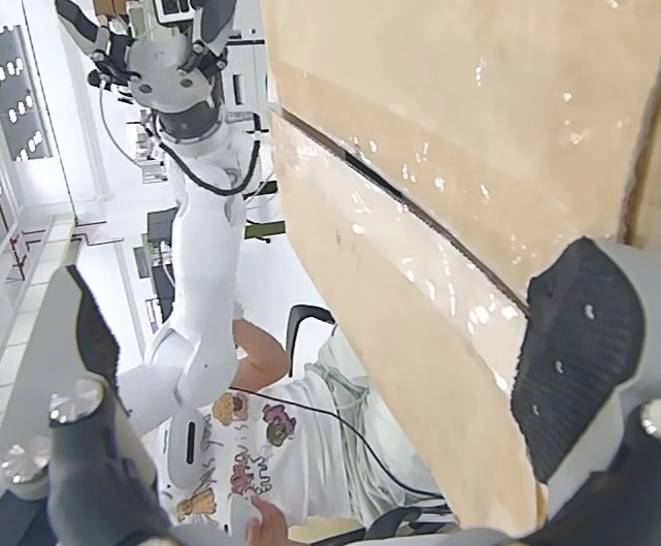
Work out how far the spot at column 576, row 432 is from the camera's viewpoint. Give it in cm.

around 7.8 cm

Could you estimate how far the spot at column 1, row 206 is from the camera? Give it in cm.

around 652.9 cm

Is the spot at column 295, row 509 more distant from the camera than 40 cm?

yes

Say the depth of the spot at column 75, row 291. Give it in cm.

around 10.3 cm

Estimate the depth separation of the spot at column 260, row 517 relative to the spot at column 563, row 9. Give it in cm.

around 68.3 cm

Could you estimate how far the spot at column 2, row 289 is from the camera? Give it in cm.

around 640.8 cm

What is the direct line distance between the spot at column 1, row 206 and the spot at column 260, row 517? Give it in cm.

around 725.1 cm

